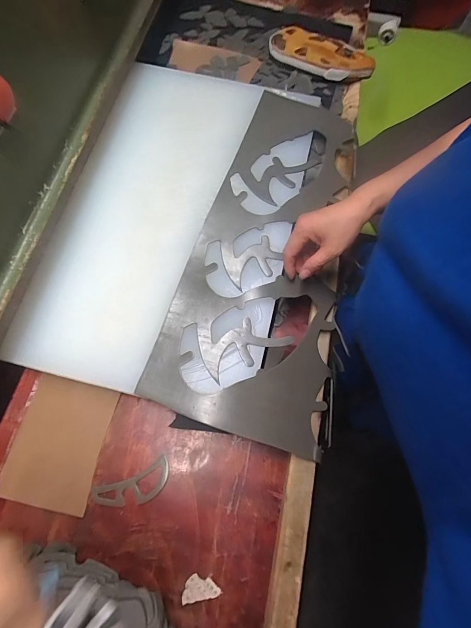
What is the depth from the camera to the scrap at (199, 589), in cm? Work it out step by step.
Edge pixels: (182, 593), (222, 592)
Real span across the line of sight ≈ 4.8 cm
Span in the image = √((222 − 182)² + (593 − 592)²) = 40 px
Focal length ≈ 330 px
Distance from the camera = focal length × real span / span in the image = 330 × 4.8 / 40 = 39.6 cm
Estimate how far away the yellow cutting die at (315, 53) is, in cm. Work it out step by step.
Edge pixels: (270, 36), (371, 74)
Real span across the line of sight ≈ 22.1 cm
Span in the image = √((371 − 270)² + (74 − 36)²) = 108 px
Distance from the camera = focal length × real span / span in the image = 330 × 22.1 / 108 = 67.5 cm
